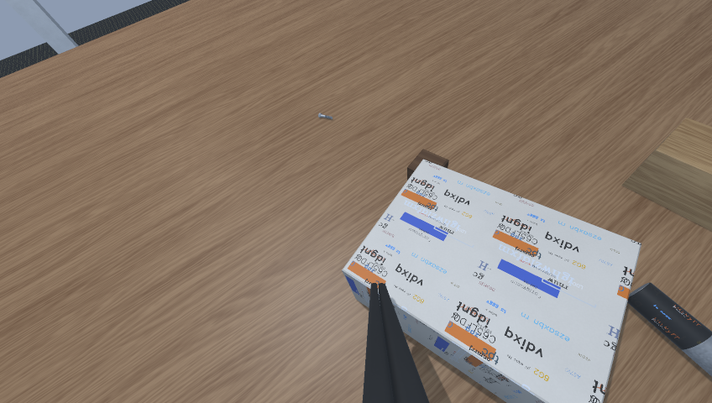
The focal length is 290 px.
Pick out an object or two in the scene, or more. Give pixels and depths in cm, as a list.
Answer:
- box [500,285]: 15.4 cm
- battery [674,323]: 17.0 cm

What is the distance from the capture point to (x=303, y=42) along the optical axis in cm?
45.8

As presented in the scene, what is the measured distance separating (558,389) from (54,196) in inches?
19.27

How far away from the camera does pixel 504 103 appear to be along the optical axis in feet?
1.038

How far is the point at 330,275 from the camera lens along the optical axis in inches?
9.21

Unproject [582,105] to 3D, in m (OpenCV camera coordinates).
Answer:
(0.231, -0.098, 0.299)

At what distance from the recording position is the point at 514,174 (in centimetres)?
26.3

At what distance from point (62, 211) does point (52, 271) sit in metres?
0.078

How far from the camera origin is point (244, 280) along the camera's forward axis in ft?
0.795

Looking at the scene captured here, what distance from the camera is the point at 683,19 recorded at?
1.161 feet

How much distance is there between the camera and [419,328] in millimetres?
164

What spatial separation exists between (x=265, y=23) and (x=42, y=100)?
0.382 m

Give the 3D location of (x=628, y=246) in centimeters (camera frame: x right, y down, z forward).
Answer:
(14.5, 2.4, 15.6)

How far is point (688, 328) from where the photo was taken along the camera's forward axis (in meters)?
0.167

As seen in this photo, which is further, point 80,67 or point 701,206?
point 80,67

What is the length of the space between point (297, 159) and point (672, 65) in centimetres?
41.3

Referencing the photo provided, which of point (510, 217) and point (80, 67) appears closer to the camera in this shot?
point (510, 217)

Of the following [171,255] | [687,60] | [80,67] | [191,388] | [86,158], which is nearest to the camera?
[191,388]
